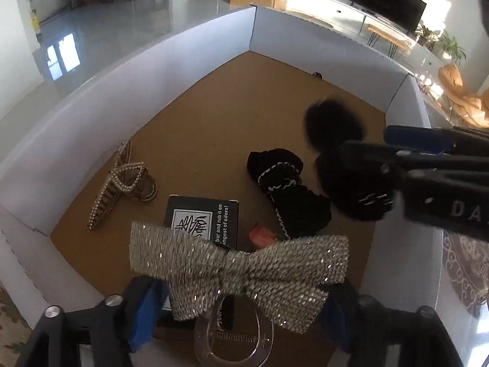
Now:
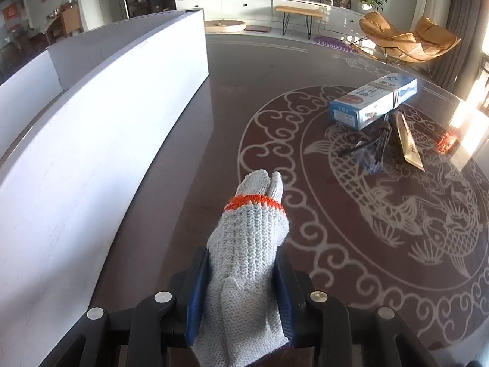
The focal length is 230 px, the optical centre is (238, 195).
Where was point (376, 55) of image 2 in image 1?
[441, 103]
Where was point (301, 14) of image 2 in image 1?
[388, 40]
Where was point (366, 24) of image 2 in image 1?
[443, 74]
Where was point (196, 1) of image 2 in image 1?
out of view
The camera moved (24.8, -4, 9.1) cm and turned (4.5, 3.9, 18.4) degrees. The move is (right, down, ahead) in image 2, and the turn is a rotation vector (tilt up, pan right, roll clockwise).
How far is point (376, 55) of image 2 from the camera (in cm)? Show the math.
Match in image 1: (441, 103)
Lens distortion: too large to triangulate
Depth: about 168.3 cm
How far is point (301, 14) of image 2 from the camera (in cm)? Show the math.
Match in image 1: (388, 40)
Lens distortion: too large to triangulate
Depth: about 179.6 cm
